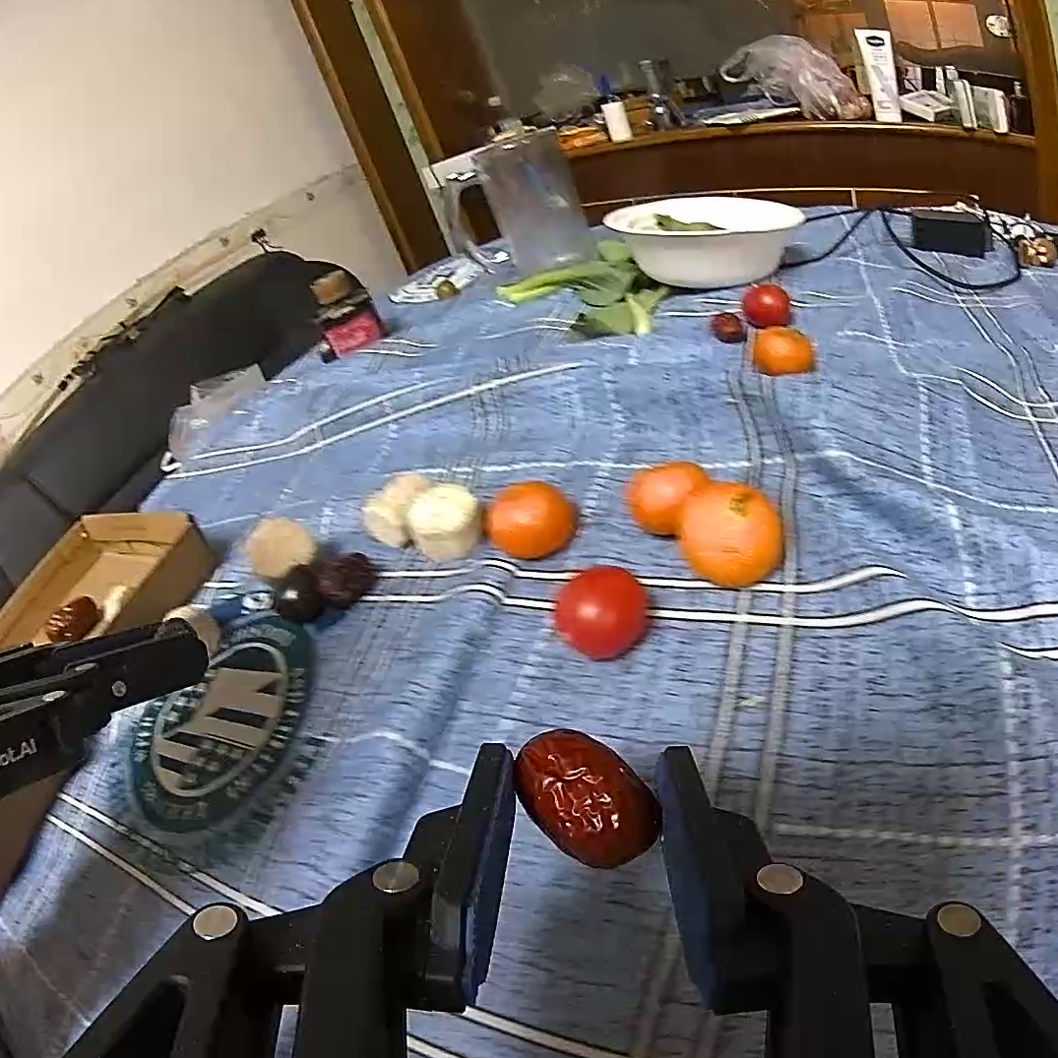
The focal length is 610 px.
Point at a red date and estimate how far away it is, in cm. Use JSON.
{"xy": [586, 797], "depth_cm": 10.9}
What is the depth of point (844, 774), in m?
0.151
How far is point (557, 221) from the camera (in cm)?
45.5
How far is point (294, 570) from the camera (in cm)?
26.0
